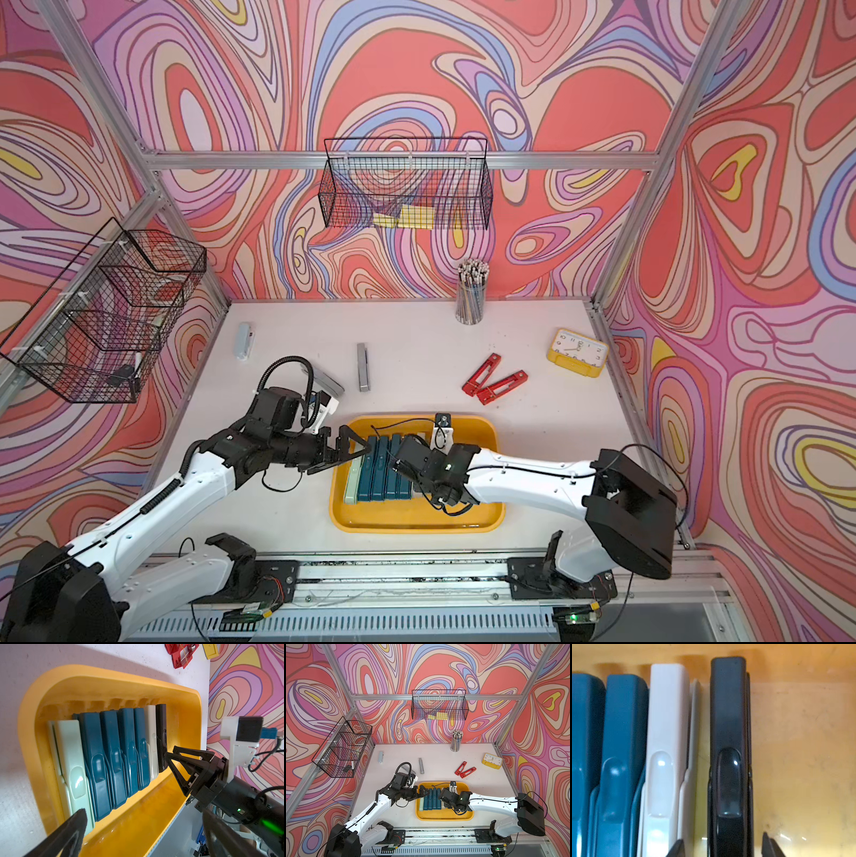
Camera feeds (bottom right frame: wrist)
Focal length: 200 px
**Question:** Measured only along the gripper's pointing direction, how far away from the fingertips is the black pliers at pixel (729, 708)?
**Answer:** 43 millimeters.

